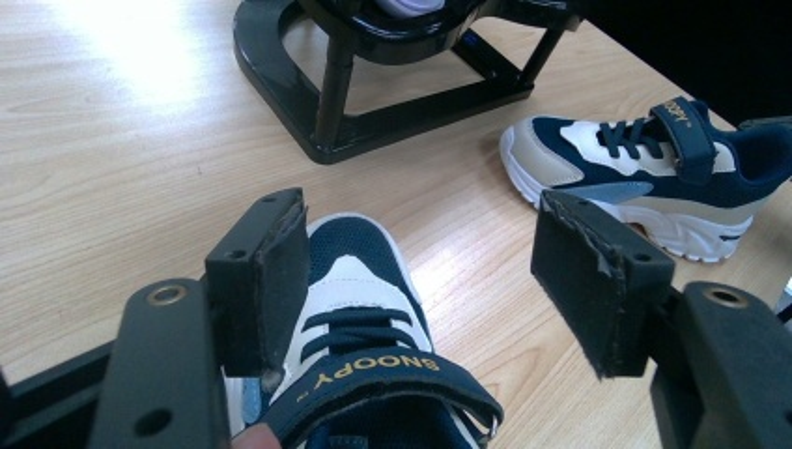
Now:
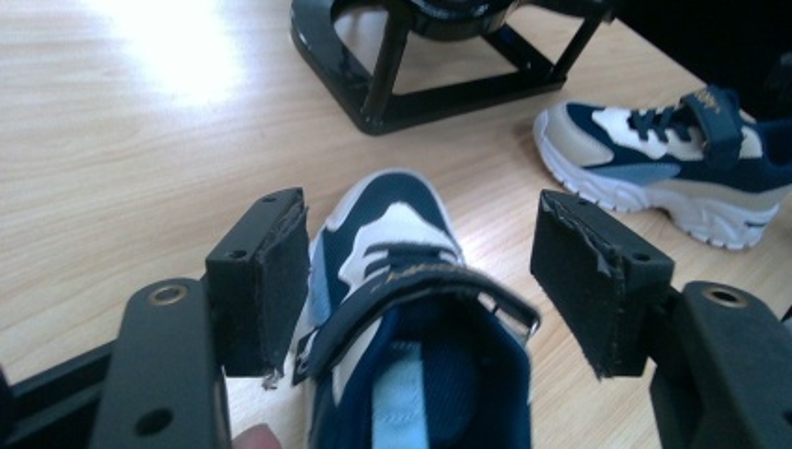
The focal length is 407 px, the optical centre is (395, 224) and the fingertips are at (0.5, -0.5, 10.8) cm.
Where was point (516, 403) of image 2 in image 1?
out of view
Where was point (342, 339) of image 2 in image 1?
out of view
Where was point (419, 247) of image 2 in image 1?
[368, 312]
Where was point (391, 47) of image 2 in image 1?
[336, 72]
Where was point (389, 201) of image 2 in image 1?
[336, 253]
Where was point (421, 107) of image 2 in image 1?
[378, 128]
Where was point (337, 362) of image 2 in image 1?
out of view
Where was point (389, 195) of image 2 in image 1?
[336, 246]
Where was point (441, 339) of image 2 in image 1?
[392, 434]
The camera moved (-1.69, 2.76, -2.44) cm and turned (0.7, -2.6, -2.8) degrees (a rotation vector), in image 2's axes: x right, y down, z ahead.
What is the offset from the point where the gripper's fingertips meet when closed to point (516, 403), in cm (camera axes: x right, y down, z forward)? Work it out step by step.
In image 1: out of view, so can't triangulate
Depth ≈ 13.5 cm
Right of the camera = (x − centre x) × depth ÷ focal length = (516 − 395) × 13.5 ÷ 407 = 4.0 cm
Down from the camera = (y − centre y) × depth ÷ focal length = (403 − 224) × 13.5 ÷ 407 = 5.9 cm
Offset = (right, down, depth) − fingertips = (4.0, 5.9, 13.5) − (0.5, -0.5, 10.8) = (3.5, 6.4, 2.7) cm
If I closed now, would that point be between the fingertips? no
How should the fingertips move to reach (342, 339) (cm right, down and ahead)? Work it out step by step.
In image 1: out of view, so can't triangulate
Depth ≈ 13.4 cm
Right of the camera = (x − centre x) × depth ÷ focal length = (342 − 395) × 13.4 ÷ 407 = -1.7 cm
Down from the camera = (y − centre y) × depth ÷ focal length = (339 − 224) × 13.4 ÷ 407 = 3.8 cm
Offset = (right, down, depth) − fingertips = (-1.7, 3.8, 13.4) − (0.5, -0.5, 10.8) = (-2.2, 4.3, 2.6) cm
If I closed now, would that point be between the fingertips? no
